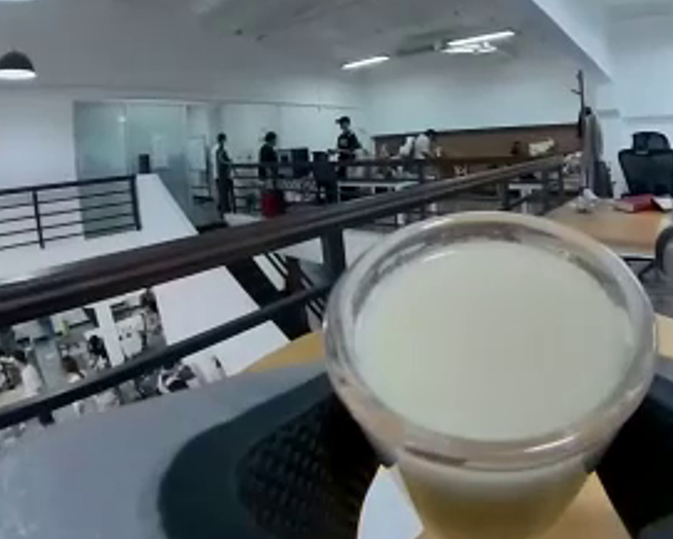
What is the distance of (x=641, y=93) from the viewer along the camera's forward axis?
13.445ft

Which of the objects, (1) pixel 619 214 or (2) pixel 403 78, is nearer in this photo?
(1) pixel 619 214

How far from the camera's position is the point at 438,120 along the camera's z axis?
245.19 inches

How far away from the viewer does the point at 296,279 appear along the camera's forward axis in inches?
231.54

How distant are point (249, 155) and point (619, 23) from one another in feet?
23.220

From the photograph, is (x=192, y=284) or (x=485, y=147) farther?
(x=485, y=147)

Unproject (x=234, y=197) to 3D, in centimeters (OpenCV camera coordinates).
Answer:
(-191.3, -126.6, 721.9)

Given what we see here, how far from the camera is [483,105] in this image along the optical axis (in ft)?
18.427

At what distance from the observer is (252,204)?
23.626 feet

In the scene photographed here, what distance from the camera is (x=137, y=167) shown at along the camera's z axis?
20.113 feet

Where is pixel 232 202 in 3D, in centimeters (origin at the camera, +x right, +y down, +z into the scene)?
(-195.7, -117.6, 724.4)

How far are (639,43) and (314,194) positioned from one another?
19.171ft

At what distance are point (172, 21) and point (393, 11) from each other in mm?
3710

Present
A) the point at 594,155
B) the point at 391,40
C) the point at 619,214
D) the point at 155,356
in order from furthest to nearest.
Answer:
1. the point at 391,40
2. the point at 594,155
3. the point at 619,214
4. the point at 155,356

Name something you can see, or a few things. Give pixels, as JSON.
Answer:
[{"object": "cup", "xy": [490, 383]}]

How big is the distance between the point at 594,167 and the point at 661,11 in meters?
4.318

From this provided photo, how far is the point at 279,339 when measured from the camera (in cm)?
404.2

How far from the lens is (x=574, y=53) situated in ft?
9.762
